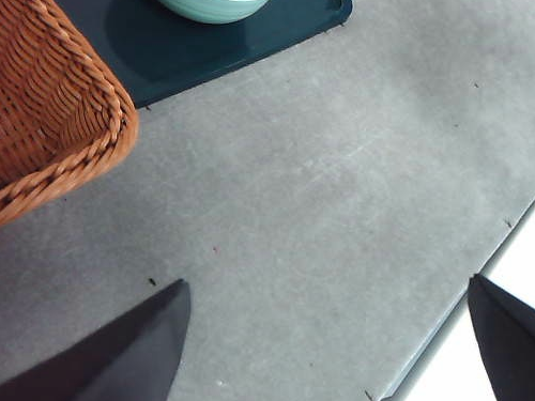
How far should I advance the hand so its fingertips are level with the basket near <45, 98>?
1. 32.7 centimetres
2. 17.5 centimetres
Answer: 2
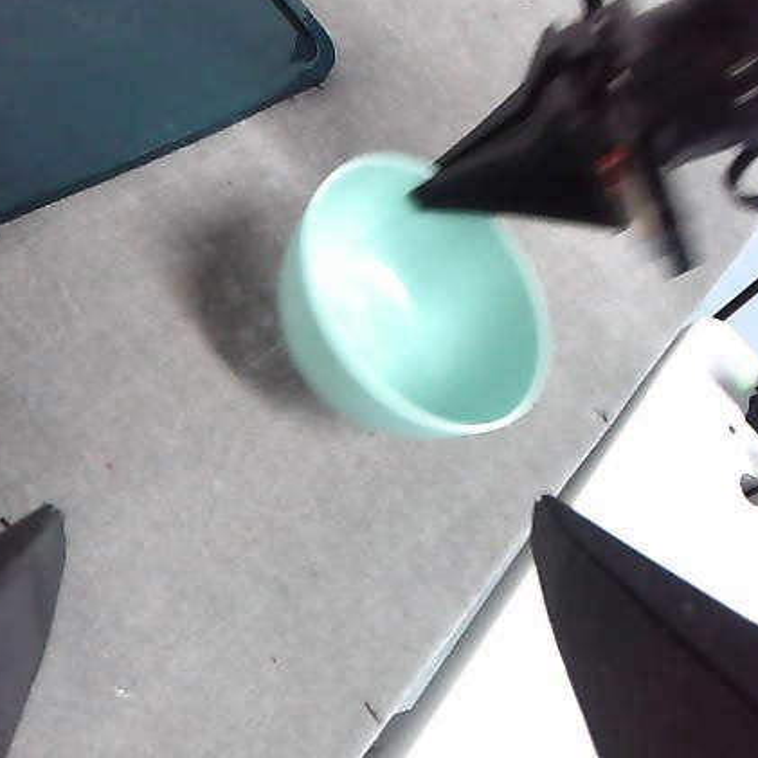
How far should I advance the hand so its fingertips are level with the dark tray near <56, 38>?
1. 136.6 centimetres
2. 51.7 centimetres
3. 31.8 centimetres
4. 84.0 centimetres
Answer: 3
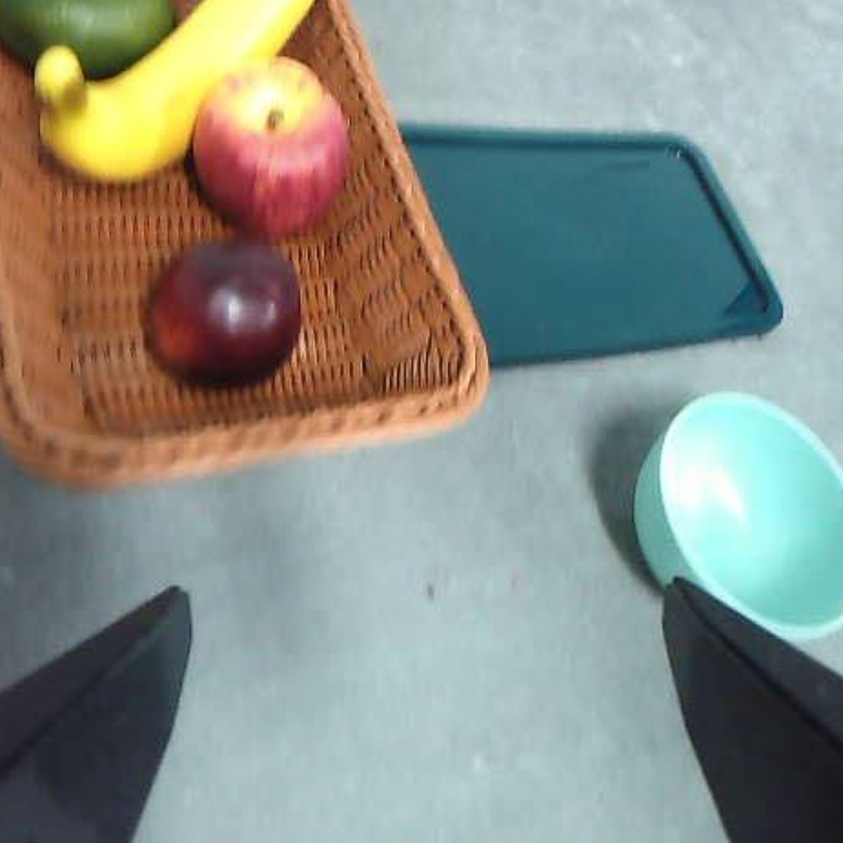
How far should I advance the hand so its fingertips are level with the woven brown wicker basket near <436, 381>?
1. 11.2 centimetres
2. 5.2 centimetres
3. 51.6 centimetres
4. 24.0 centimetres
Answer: 4
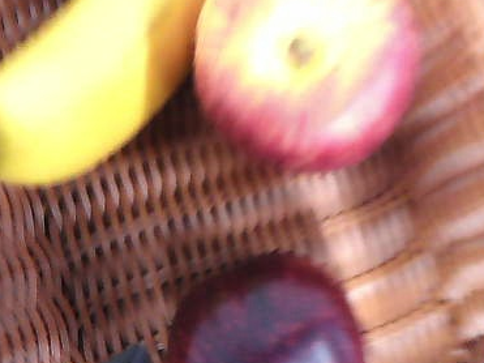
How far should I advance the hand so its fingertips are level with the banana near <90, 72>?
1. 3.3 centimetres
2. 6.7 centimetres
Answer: 2
